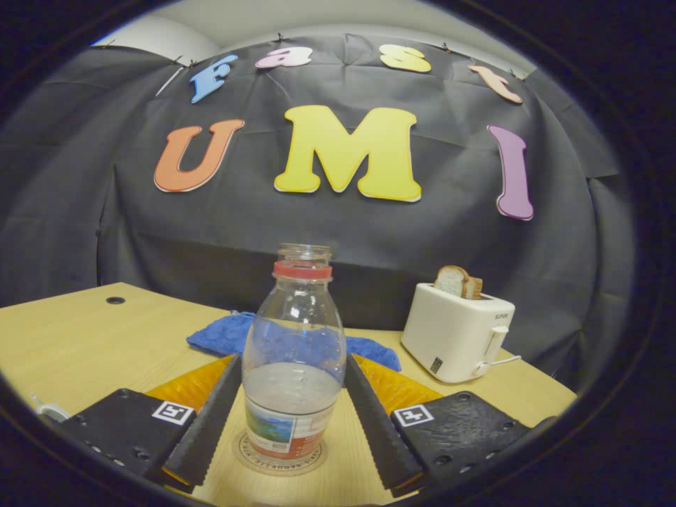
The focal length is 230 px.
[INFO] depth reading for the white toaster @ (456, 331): 31.5 cm
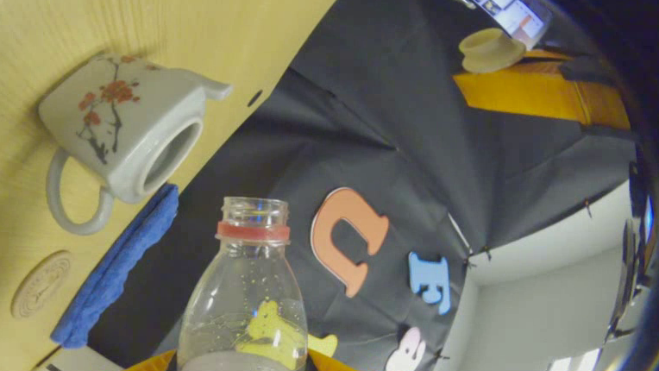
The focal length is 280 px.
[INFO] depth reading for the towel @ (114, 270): 31.1 cm
